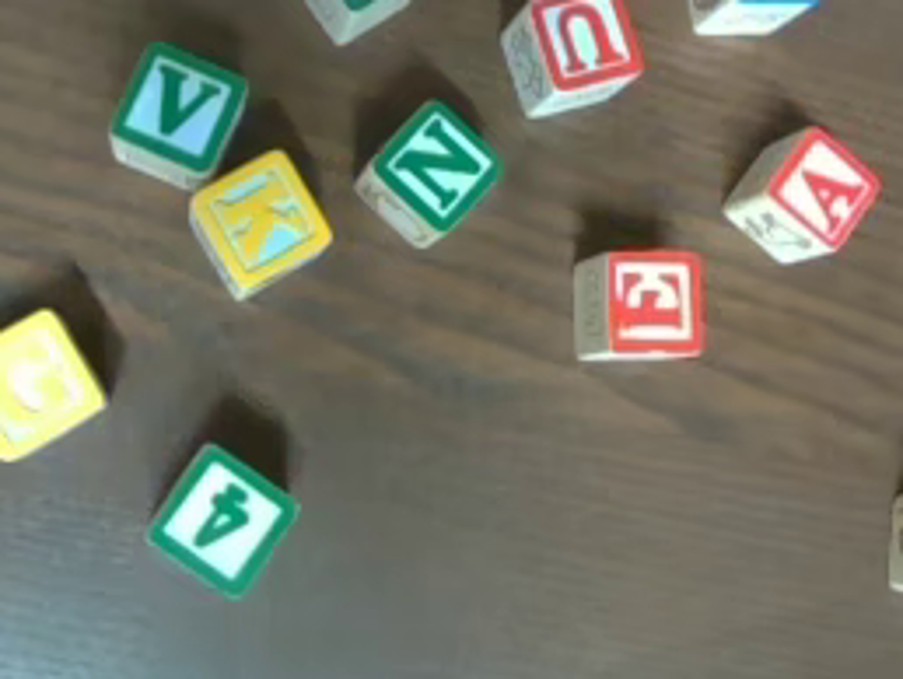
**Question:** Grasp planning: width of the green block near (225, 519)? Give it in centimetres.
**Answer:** 3.1 cm

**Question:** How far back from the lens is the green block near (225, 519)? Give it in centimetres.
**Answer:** 30.0 cm

